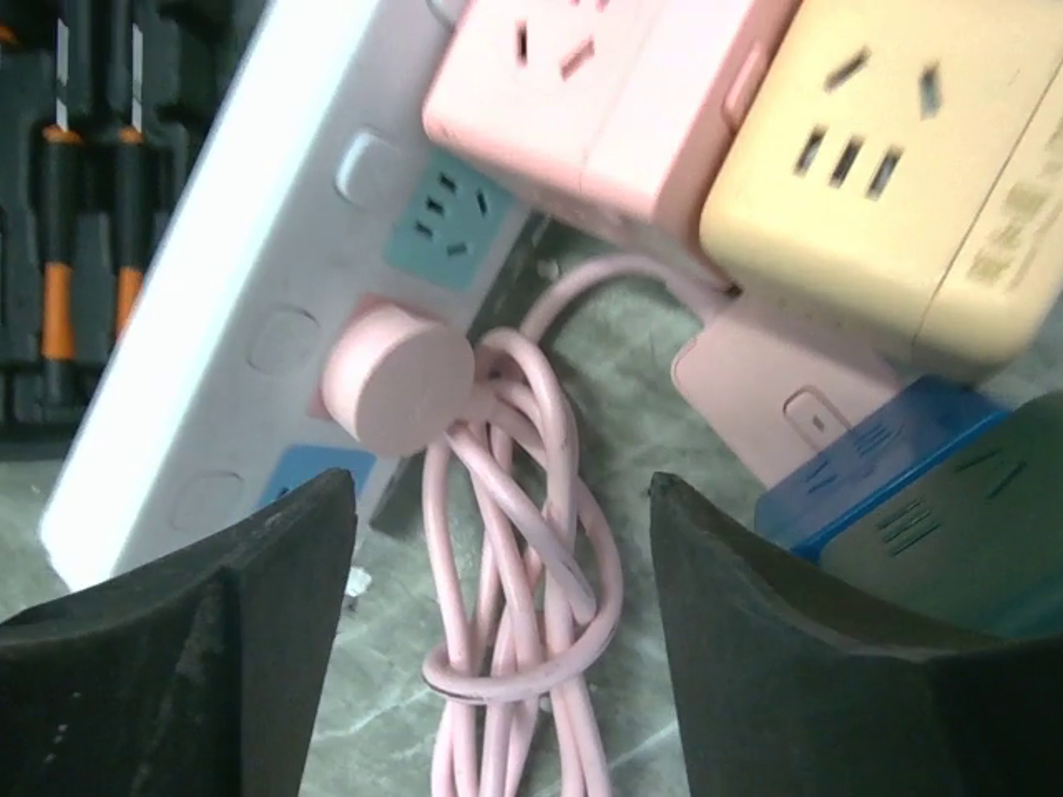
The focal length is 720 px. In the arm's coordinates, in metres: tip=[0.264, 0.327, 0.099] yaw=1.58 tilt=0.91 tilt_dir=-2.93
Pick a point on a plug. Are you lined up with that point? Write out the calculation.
Plug: pixel (590, 95)
Where the gripper would land, going straight down: (561, 463)
Offset right in the image ≈ 0.021 m
Offset up in the image ≈ 0.075 m
Image right, in the arm's axes = (cos(yaw), sin(yaw)) = (cos(1.58), sin(1.58)) = (-0.009, 1.000)
Image up, in the arm's axes = (-sin(yaw), cos(yaw)) = (-1.000, -0.009)
Move = offset right × image right + offset up × image up = 0.021 × (-0.009, 1.000) + 0.075 × (-1.000, -0.009) = (-0.075, 0.020) m
Target = tip + move = (0.264, 0.327) + (-0.075, 0.020) = (0.189, 0.347) m
Length of the move = √((-0.075)² + 0.020²) = 0.078 m
Lined up (within 0.02 m)? 0.078 ≥ 0.02, so no
